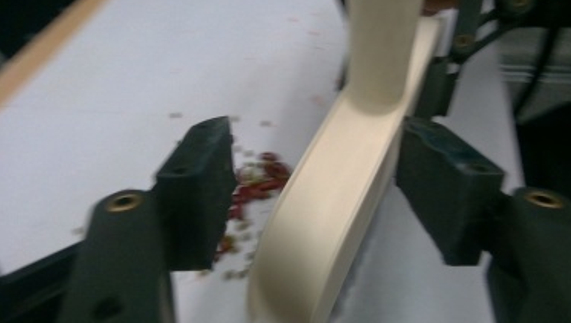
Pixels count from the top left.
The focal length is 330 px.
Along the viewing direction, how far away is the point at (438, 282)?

18.7 cm

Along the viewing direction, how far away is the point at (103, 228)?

6.6 cm

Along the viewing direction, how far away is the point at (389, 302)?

18.5 cm

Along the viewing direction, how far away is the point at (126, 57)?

38.9 cm

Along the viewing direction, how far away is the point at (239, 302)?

20.1 cm

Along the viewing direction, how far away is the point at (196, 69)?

35.1 cm

